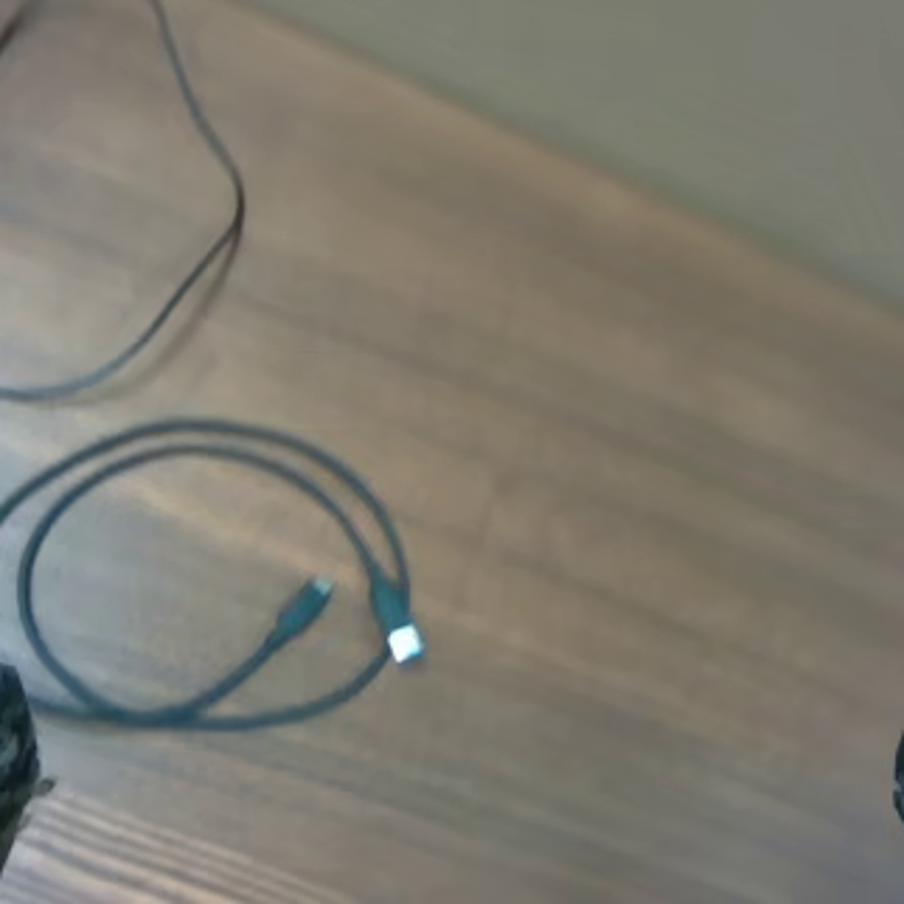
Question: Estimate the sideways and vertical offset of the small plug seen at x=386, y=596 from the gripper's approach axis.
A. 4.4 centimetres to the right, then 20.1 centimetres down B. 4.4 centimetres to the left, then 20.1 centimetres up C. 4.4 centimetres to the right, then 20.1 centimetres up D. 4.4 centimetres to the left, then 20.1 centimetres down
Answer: D

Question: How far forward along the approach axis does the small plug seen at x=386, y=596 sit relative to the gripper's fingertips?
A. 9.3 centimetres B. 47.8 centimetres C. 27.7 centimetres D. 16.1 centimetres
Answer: C

